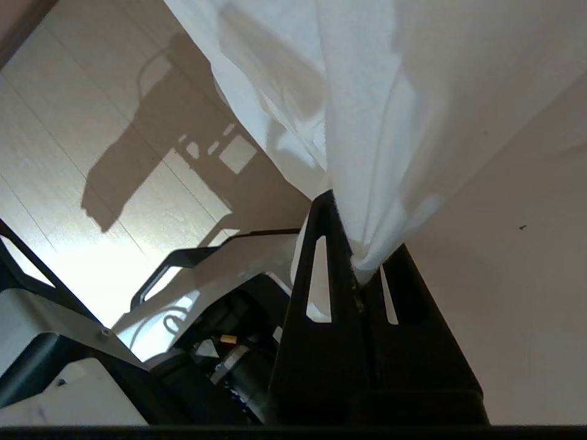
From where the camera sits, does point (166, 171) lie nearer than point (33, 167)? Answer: Yes.
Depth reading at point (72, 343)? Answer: 13.3 in.
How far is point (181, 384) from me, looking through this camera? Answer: Looks like 15.5 in.
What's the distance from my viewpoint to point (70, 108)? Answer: I'd say 48.0 in.
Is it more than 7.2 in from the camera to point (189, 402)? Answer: Yes.
